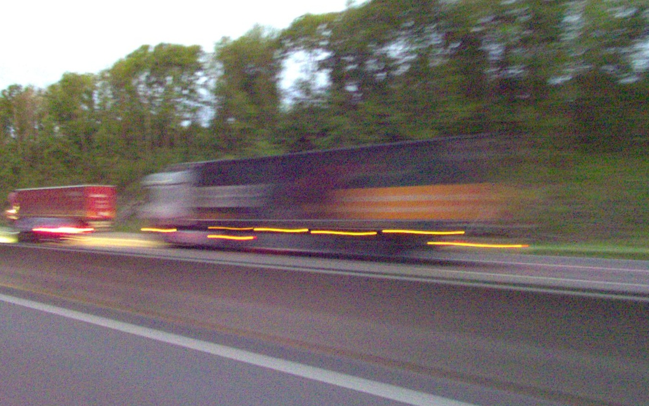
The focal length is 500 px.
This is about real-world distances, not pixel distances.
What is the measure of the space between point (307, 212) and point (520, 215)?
744 cm

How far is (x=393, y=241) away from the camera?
57.9 ft

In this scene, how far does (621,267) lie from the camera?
16805mm

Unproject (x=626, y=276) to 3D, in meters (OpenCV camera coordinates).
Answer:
(7.89, 1.89, 14.49)

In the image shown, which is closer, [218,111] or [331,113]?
[331,113]

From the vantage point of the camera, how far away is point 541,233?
51.0 ft

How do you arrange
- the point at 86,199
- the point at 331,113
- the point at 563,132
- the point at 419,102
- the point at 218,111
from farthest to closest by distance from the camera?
the point at 218,111
the point at 331,113
the point at 419,102
the point at 563,132
the point at 86,199

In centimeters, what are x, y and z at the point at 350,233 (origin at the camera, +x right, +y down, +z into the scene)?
(89, 108, 1876)

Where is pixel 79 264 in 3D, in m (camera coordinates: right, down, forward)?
(-4.24, 1.03, 8.27)

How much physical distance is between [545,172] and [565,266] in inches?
139

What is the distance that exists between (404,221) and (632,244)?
1205 cm

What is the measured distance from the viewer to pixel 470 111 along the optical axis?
184 ft

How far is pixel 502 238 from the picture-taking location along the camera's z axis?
52.9 ft

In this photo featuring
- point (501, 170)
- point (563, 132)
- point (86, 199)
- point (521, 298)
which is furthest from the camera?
point (563, 132)

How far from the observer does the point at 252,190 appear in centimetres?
2096

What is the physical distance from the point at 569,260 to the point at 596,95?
39.3 metres

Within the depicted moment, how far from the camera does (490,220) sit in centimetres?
1583

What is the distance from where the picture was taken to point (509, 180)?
15.6 metres

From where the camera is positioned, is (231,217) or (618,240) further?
(618,240)

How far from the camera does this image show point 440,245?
18.5 metres

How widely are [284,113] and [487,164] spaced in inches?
2304

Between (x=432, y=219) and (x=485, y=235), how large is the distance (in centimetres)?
163
